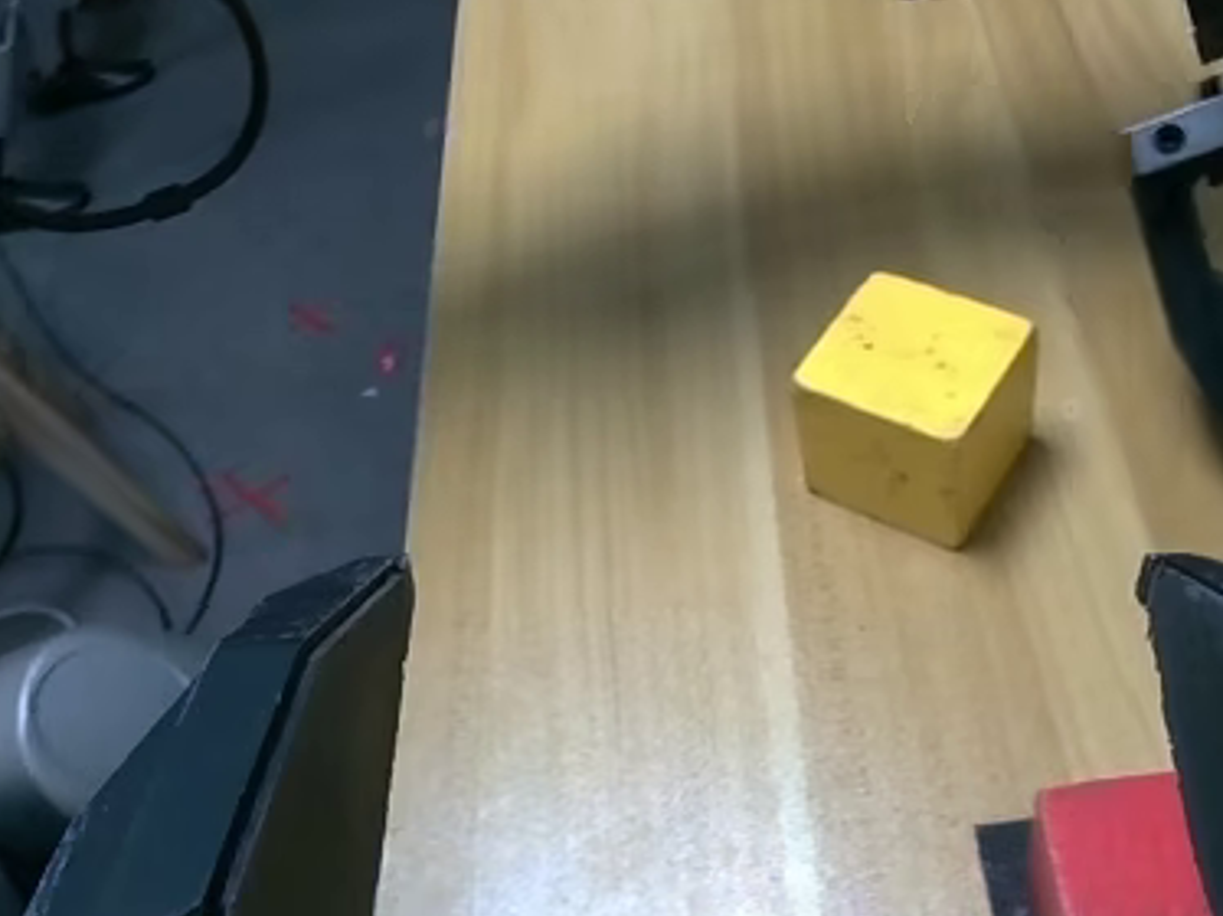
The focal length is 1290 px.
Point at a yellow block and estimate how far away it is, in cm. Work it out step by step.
Location: (917, 387)
Endpoints: (867, 514), (954, 296)
Span in the image = sqrt((954 - 867)**2 + (514 - 296)**2) = 235 px
Real span ~ 5.2 cm
Depth = focal length * real span / span in the image = 1290 * 5.2 / 235 = 28.5 cm
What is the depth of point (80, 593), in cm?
137.7
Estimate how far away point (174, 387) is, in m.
1.560
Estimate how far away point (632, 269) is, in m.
0.367
